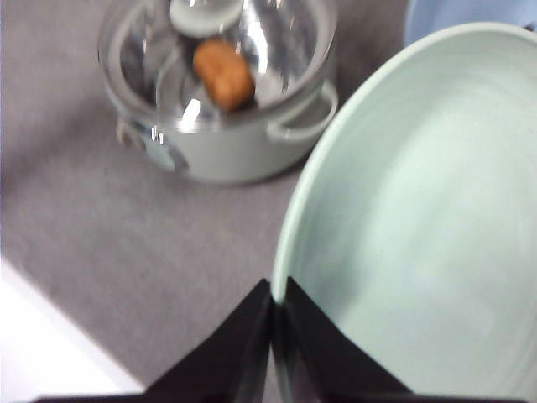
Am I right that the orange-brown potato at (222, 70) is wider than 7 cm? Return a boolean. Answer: false
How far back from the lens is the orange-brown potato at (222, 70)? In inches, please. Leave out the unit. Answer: 16
